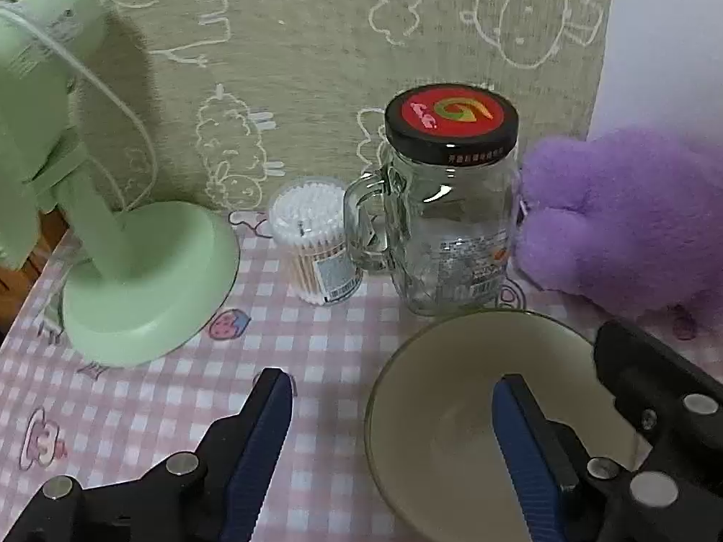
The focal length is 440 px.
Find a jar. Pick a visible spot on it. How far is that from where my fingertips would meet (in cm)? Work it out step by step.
Where the fingertips would meet: pixel (388, 380), depth ~ 13.1 cm
Jar: pixel (446, 179), depth ~ 22.0 cm
Forward = object depth - fingertip depth = 22.0 - 13.1 = 8.9 cm
Right of the fingertips ~ 2.9 cm
Down from the fingertips ~ -7.8 cm
Distance = sqrt(forward**2 + right**2 + down**2) = sqrt(8.9**2 + 2.9**2 + (-7.8)**2) = 12.2 cm
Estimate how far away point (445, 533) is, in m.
0.153
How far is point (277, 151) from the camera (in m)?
0.349
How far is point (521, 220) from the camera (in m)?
0.305
